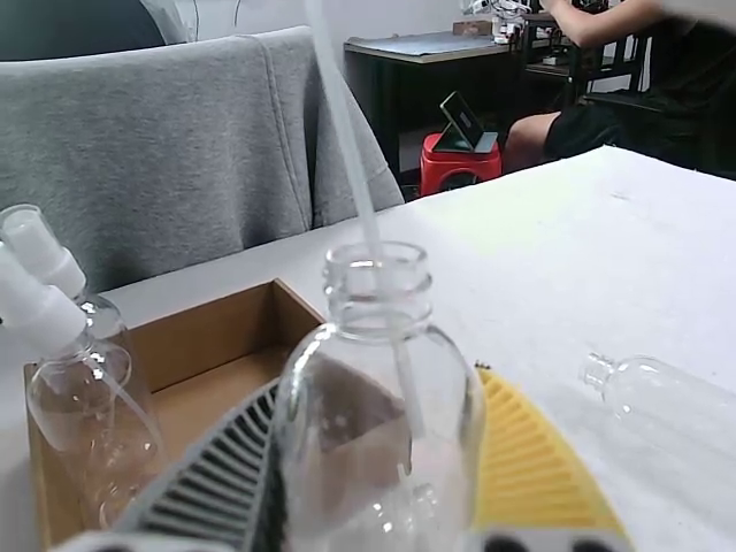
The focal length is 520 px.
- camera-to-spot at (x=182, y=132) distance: 48.8 cm
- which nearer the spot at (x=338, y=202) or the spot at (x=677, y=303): the spot at (x=677, y=303)
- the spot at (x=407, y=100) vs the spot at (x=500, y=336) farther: the spot at (x=407, y=100)
